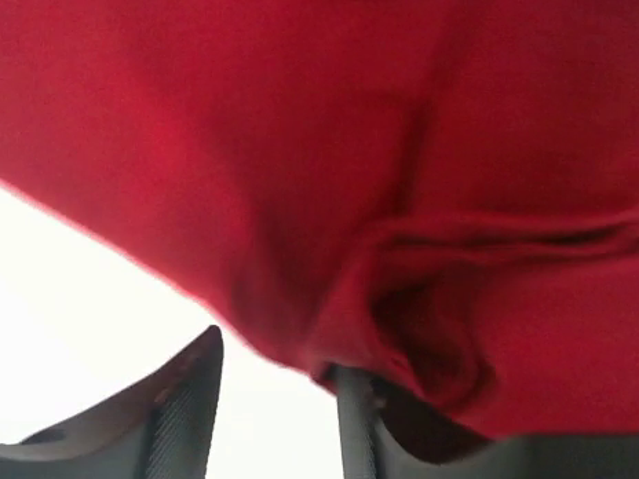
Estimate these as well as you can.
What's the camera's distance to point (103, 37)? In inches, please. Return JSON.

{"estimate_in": 5.6}

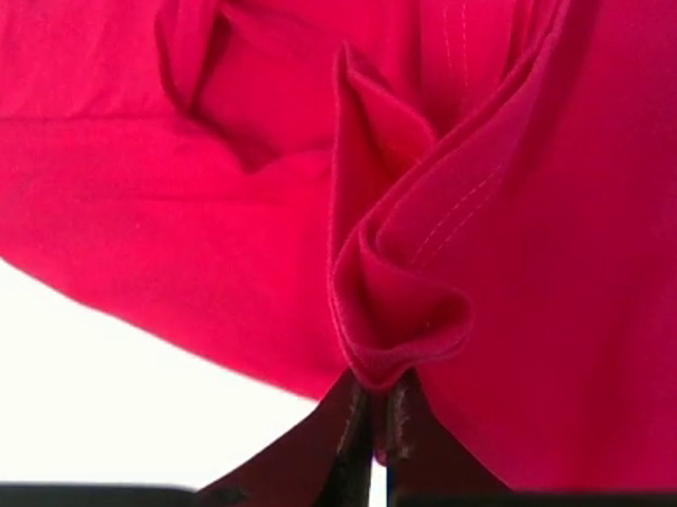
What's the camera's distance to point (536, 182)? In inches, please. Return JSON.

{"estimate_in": 7.9}

